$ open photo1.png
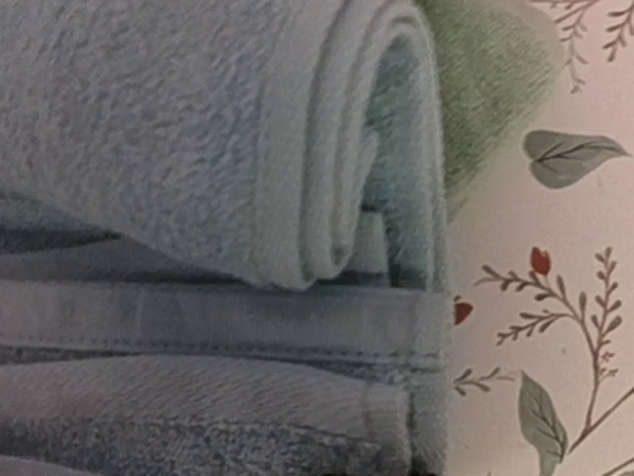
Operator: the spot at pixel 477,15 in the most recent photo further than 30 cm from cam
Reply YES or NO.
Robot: NO.
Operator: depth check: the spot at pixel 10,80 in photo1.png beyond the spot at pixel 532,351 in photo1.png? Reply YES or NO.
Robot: NO.
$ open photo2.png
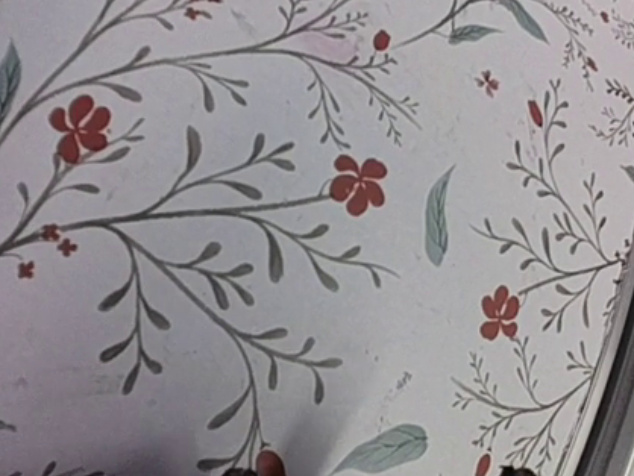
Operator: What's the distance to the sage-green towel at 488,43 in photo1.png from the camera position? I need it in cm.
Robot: Along the camera's viewing axis, the sage-green towel at 488,43 in photo1.png is 12.1 cm out.
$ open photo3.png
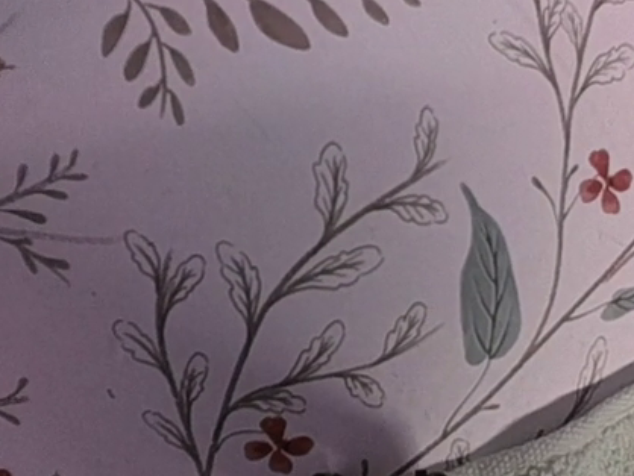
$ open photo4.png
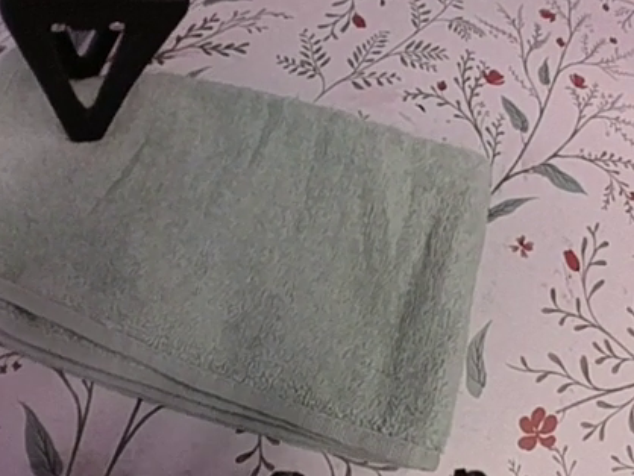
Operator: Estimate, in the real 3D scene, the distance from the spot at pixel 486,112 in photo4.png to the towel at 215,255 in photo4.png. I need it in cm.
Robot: Measured point to point, the spot at pixel 486,112 in photo4.png and the towel at 215,255 in photo4.png are 15.1 cm apart.
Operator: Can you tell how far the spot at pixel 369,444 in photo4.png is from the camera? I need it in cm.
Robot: The distance from the camera to the spot at pixel 369,444 in photo4.png is 17.5 cm.
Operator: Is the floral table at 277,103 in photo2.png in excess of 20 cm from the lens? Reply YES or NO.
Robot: NO.
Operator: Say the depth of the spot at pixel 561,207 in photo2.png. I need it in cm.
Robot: In camera coordinates, the spot at pixel 561,207 in photo2.png has a depth of 17.8 cm.
